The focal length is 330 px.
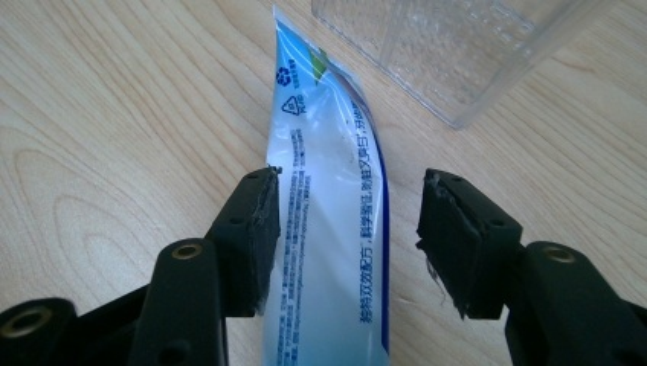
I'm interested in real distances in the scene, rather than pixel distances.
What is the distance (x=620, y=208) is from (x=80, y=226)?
0.763 feet

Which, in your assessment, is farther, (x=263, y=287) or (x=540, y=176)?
(x=540, y=176)

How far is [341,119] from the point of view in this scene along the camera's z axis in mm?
112

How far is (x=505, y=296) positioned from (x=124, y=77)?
0.17 meters

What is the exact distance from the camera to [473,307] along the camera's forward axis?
0.08 m

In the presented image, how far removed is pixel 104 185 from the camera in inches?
5.51

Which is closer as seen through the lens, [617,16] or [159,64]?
[159,64]

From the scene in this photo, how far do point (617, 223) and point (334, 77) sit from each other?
14.0 cm

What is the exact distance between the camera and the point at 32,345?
4.9cm

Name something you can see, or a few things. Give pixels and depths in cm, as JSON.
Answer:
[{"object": "flat white-and-blue tube", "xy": [328, 221], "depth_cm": 10.5}]

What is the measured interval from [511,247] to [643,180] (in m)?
0.13

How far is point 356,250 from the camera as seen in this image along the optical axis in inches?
4.00

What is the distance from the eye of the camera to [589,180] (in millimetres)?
150

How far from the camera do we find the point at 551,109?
0.524ft

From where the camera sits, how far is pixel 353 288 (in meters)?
0.10

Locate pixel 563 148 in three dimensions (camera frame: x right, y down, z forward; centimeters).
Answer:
(11.3, -1.6, 15.4)

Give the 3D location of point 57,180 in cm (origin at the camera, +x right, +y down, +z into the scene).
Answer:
(-11.3, -0.1, 14.0)

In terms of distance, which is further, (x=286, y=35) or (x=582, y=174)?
(x=582, y=174)
